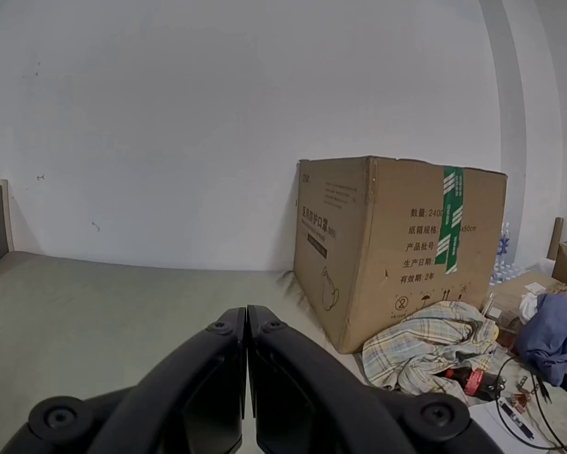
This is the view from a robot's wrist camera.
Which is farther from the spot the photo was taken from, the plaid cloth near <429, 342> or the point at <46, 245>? The point at <46, 245>.
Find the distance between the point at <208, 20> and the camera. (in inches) About 35.2 inches.
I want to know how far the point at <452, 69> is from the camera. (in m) About 1.153 metres.
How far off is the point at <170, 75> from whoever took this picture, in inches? About 36.5 inches.
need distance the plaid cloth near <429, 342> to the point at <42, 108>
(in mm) About 1752 millimetres.
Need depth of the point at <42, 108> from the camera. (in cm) About 81.2 centimetres.
